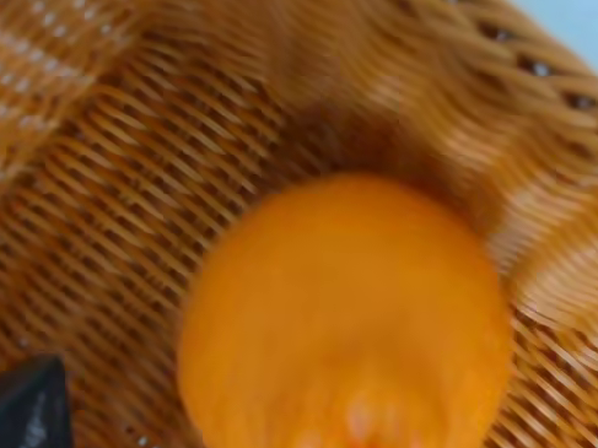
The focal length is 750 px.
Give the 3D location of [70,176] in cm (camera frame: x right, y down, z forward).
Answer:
(-7.0, -1.5, 23.5)

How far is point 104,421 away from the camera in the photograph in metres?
0.234

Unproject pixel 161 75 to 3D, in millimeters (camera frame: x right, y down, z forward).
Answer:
(-42, -46, 232)

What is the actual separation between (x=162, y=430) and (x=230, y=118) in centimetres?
9.8

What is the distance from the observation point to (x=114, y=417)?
0.234 m

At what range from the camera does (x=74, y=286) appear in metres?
0.234

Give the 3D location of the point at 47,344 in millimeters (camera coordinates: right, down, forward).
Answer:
(-77, 37, 235)

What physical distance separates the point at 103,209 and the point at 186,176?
0.028m

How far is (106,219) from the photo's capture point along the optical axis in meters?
0.233

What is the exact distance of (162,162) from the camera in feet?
0.763

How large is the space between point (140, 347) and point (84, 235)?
0.128ft

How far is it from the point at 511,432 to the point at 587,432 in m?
0.022

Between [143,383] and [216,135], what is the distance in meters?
0.080

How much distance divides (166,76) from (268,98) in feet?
0.106

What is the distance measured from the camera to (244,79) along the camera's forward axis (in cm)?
23.0

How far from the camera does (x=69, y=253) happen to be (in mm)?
235

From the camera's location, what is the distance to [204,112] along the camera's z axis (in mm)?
232

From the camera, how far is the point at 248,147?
231mm
